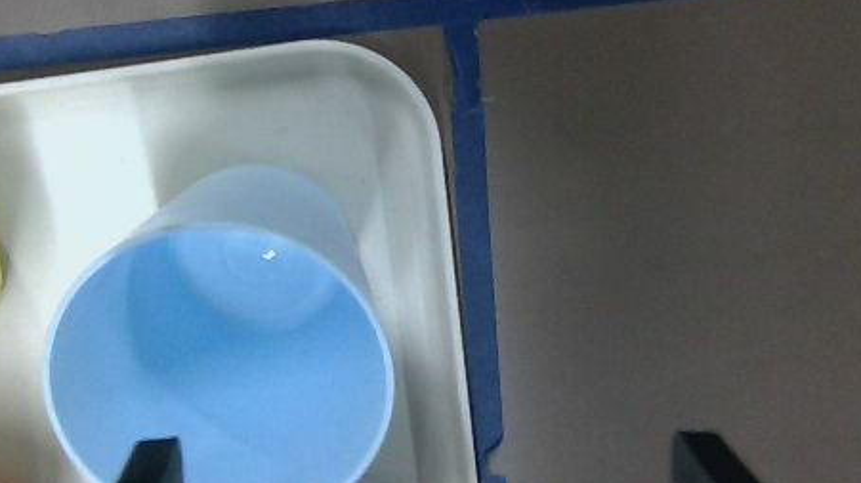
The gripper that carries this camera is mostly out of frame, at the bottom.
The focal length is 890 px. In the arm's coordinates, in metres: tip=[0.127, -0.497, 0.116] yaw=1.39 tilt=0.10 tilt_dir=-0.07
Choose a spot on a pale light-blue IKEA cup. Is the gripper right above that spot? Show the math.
Pale light-blue IKEA cup: pixel (224, 333)
Where the gripper would land: (392, 251)
Error right in the picture ≈ -0.053 m
Error up in the picture ≈ -0.022 m
Picture right, in the arm's axes = (cos(yaw), sin(yaw)) = (cos(1.39), sin(1.39)) = (0.180, 0.984)
Picture up, in the arm's axes = (-sin(yaw), cos(yaw)) = (-0.984, 0.180)
Move = error right · picture right + error up · picture up = -0.053 · (0.180, 0.984) + (-0.022) · (-0.984, 0.180) = (0.012, -0.056) m
Goal = tip + move = (0.127, -0.497) + (0.012, -0.056) = (0.139, -0.553) m
Distance to move = √(0.012² + (-0.056)²) = 0.057 m
Lined up (within 0.02 m)? 0.057 ≥ 0.02, so no
